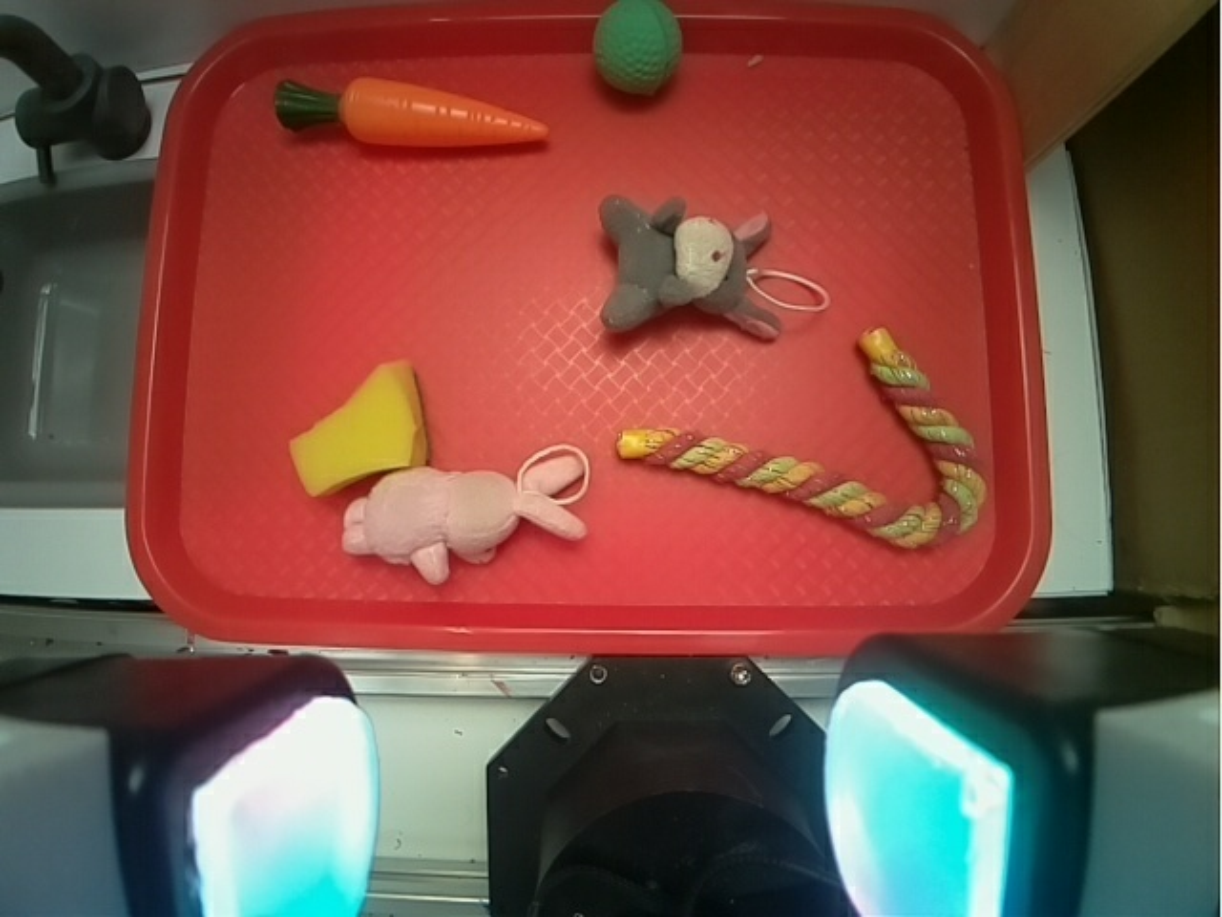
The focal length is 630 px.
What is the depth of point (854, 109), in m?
0.300
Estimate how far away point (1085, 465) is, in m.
0.285
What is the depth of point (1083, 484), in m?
0.285
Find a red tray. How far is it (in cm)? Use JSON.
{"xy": [573, 591], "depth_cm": 28.9}
